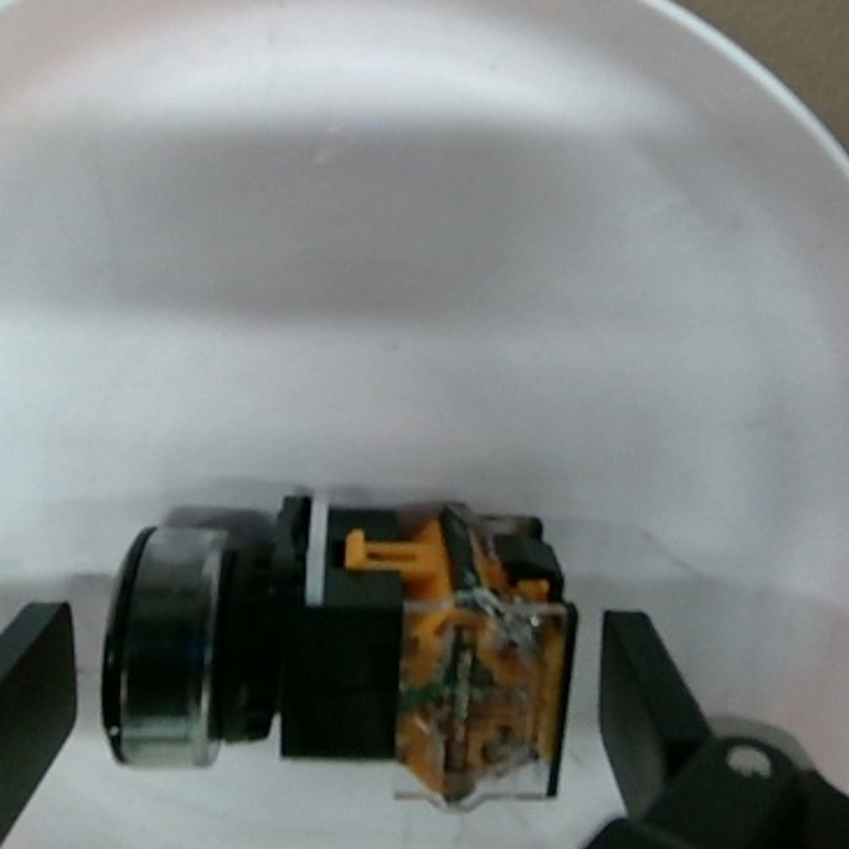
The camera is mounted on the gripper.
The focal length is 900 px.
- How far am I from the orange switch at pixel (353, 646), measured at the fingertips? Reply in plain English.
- The orange switch at pixel (353, 646) is located 3.8 centimeters from the end effector's fingertips.
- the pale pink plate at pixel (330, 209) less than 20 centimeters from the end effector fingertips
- yes
